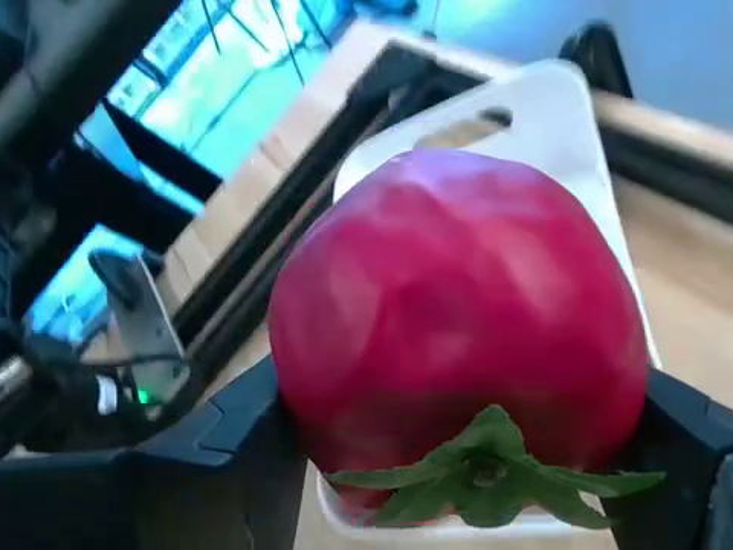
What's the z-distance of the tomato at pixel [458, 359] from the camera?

About 7cm.

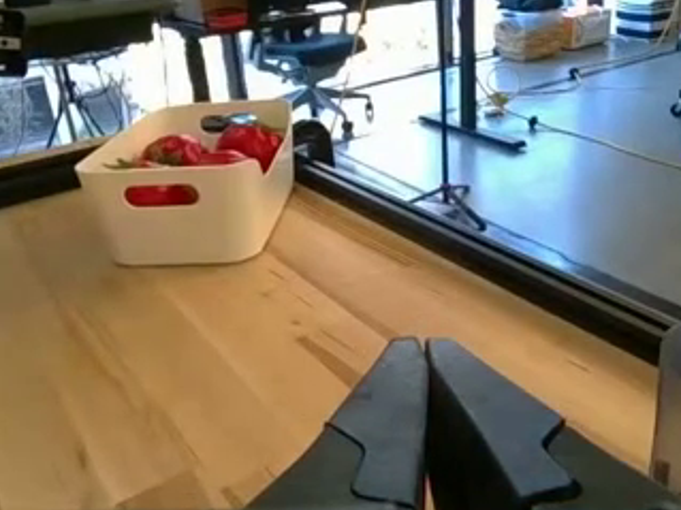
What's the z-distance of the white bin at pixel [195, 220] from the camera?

About 53cm.

